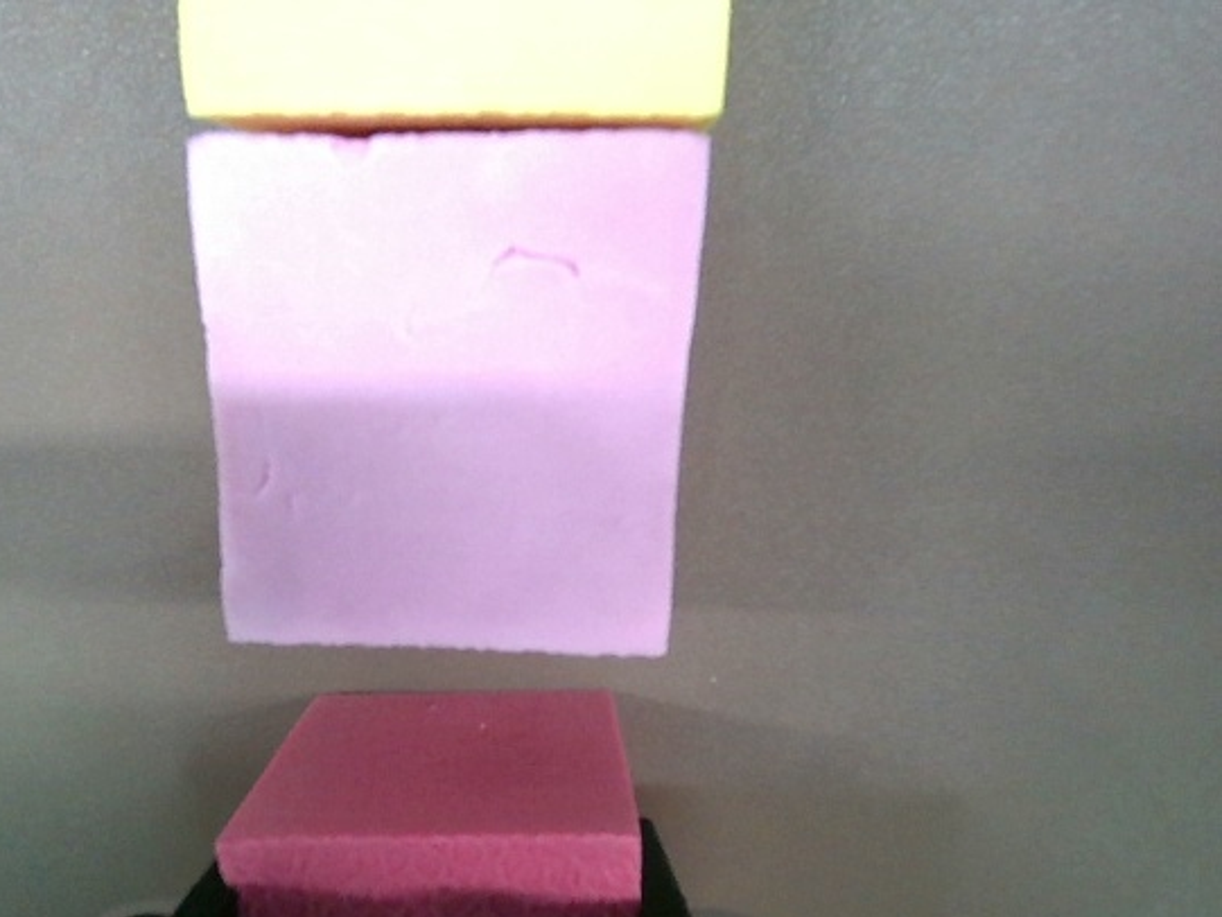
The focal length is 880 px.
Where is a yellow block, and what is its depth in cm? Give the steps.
Location: (452, 57)
Edge pixels: (181, 65), (726, 65)
Size in pixels = 726 - 181 = 545 px
Real size: about 5.8 cm
Distance from the camera = focal length * real size / size in pixels = 880 * 5.8 / 545 = 9.4 cm
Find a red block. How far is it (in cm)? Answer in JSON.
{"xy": [430, 791], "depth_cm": 13.2}
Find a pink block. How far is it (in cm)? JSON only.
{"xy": [448, 382], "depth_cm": 10.2}
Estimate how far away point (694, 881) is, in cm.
19.0
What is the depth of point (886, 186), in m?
0.14
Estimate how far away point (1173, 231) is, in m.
0.14
